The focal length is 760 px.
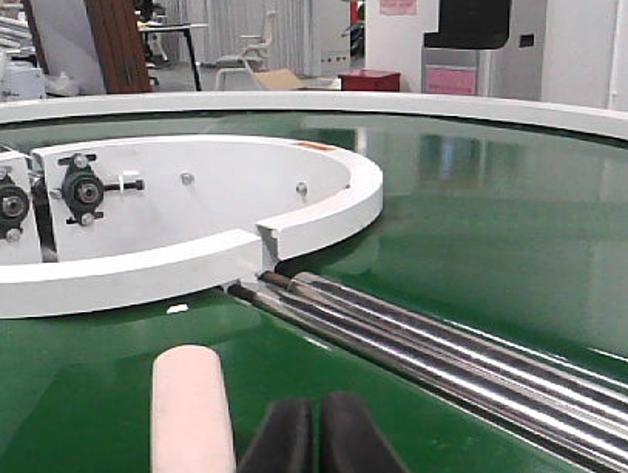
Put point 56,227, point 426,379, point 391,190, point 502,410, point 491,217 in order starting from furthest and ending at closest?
point 56,227, point 391,190, point 491,217, point 426,379, point 502,410

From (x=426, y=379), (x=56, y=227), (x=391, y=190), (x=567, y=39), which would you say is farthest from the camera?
(x=567, y=39)

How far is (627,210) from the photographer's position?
87.7 centimetres

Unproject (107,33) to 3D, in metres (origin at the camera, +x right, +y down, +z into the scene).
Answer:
(-0.543, -0.533, 2.027)

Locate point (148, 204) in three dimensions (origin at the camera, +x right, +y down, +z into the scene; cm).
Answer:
(-25.2, -4.8, 116.5)

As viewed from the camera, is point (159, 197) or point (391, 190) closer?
point (391, 190)

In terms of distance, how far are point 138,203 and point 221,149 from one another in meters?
0.15

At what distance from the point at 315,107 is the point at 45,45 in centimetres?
108.6

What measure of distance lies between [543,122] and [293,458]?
1.38 meters

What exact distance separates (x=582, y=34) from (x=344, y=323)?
10.762ft

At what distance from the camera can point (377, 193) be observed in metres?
0.84

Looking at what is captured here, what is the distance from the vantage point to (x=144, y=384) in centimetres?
51.9

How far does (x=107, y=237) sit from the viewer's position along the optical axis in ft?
3.80

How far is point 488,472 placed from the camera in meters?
0.41

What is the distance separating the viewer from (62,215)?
1.12 metres

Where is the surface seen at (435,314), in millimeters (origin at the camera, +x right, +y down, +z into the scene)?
(100, 64, 622)

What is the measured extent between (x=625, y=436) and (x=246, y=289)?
344 mm

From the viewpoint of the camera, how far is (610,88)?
3.48 meters

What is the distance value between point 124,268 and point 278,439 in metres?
0.55

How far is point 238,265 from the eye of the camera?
0.68m

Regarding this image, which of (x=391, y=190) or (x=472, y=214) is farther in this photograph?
(x=391, y=190)

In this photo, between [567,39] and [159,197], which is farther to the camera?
[567,39]

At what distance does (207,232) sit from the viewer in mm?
1165
